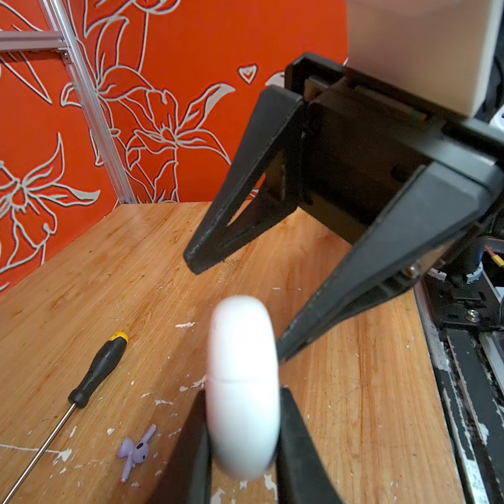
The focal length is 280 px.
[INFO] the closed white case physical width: 2.0 cm
